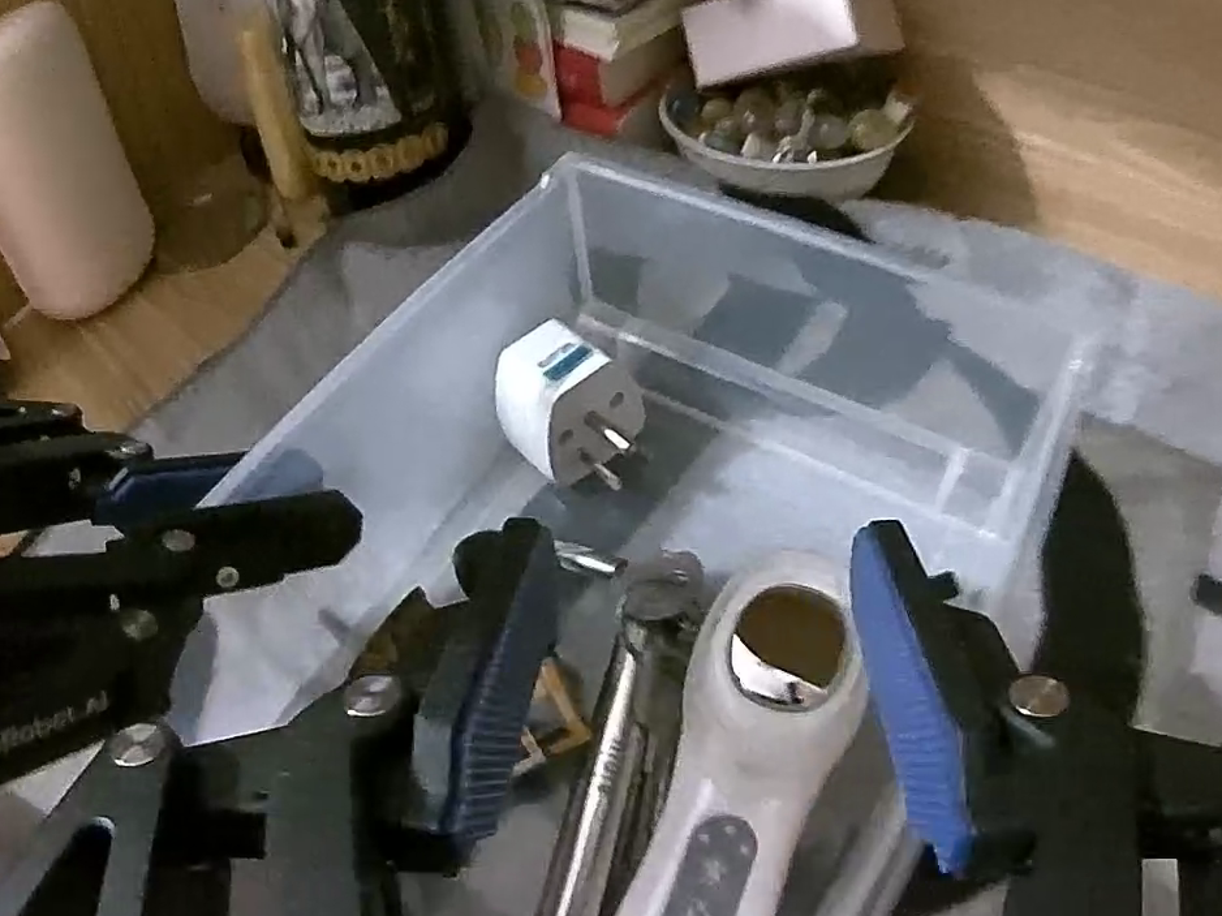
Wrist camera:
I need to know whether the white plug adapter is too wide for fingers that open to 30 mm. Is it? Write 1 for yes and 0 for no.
1
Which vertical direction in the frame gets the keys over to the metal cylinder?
Down
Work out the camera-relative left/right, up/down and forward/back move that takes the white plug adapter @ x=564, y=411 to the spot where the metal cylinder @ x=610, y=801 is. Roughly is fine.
17 mm to the right, then 86 mm down, then 60 mm back
